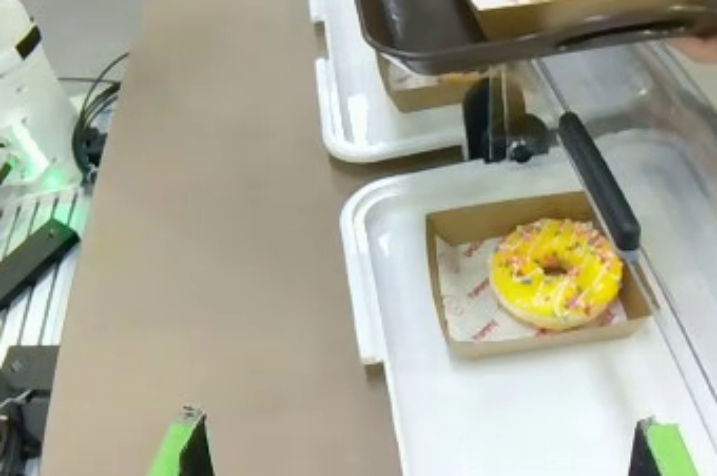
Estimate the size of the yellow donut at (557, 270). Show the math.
Physical size ≈ 9.4 cm
Edge pixels: (490, 274), (623, 274)
Apparent size = 623 - 490 = 133 px
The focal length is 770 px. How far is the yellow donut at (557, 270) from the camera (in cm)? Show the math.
Distance from the camera = focal length · physical size / apparent size = 770 · 9.4 / 133 = 54.4 cm
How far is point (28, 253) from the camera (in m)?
0.89
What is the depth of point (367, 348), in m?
0.52
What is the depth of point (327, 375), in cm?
53.9
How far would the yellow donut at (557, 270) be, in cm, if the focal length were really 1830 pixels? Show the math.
Distance from the camera = focal length · physical size / apparent size = 1830 · 9.4 / 133 = 129.3 cm
